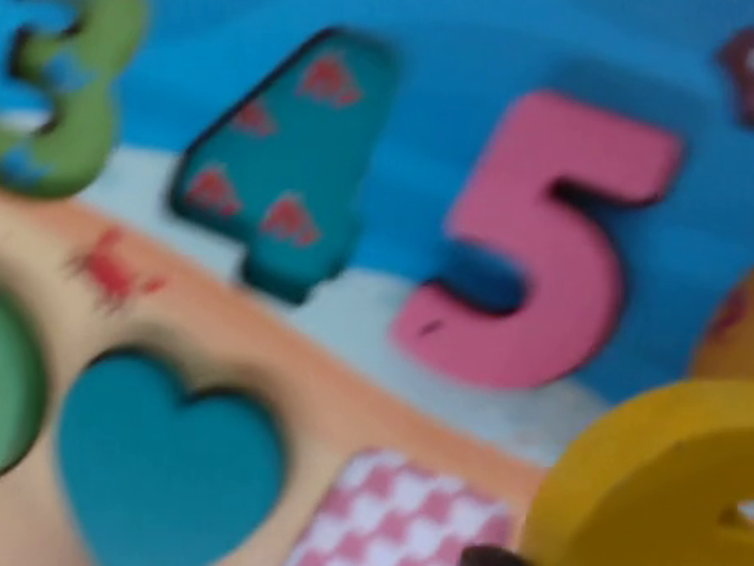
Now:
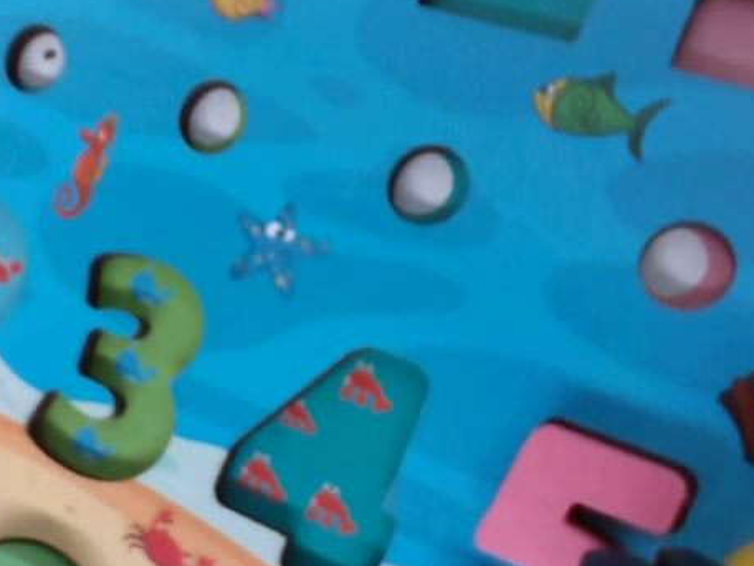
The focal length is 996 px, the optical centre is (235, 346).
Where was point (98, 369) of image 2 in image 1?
[25, 74]
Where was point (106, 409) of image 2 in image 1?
[36, 122]
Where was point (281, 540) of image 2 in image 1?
[239, 251]
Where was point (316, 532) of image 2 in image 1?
[276, 243]
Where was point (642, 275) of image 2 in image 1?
out of view
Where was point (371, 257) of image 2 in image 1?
out of view
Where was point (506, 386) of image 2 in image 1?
[485, 61]
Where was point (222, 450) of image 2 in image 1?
[172, 158]
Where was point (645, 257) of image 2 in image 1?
out of view
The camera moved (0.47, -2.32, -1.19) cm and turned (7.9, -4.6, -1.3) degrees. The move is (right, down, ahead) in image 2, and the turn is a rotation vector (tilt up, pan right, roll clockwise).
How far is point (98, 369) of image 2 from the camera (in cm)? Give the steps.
Same point in image 1: (25, 74)
Lens distortion: small
With the camera's turn undone = (25, 74) rotated by (-7.9, 4.6, 1.3) degrees = (116, 216)
Shift in y = 216 - 369 = -153 px
Pixels from centre = 216 - 346 = -130 px
Depth = (focal length * move down - pixels from centre * move ahead) / shift = (996 * (-2.32) - (-130) * (-1.19)) / (-153) = (-2310.72 - 154.7) / (-153) = -2465.42 / (-153) = 16.1 cm
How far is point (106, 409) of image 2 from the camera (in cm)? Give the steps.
Same point in image 1: (36, 122)
Lens distortion: small
With the camera's turn undone = (36, 122) rotated by (-7.9, 4.6, 1.3) degrees = (125, 261)
Shift in y = 261 - 409 = -148 px
Pixels from centre = 261 - 346 = -85 px
Depth = (focal length * move down - pixels from centre * move ahead) / shift = (996 * (-2.32) - (-85) * (-1.19)) / (-148) = (-2310.72 - 101.15) / (-148) = -2411.87 / (-148) = 16.3 cm
